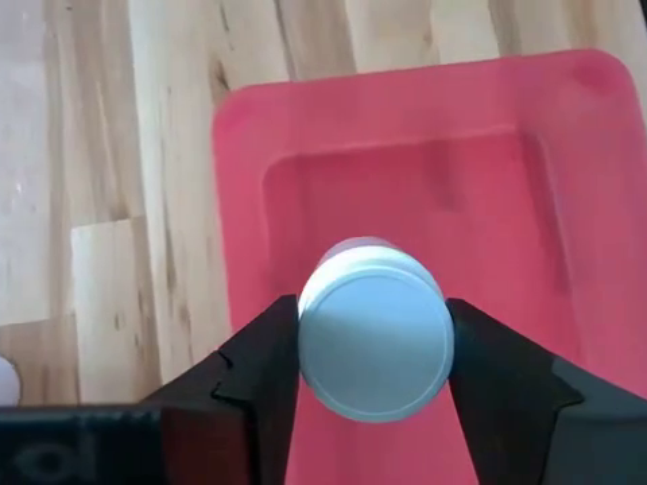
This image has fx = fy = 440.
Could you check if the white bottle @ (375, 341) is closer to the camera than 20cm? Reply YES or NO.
YES
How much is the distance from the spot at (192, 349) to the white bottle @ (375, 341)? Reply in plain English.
About 17cm, straight-line.
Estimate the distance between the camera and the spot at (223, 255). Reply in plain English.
Depth: 25cm.
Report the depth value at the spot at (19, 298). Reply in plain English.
The camera is 25cm from the spot at (19, 298).
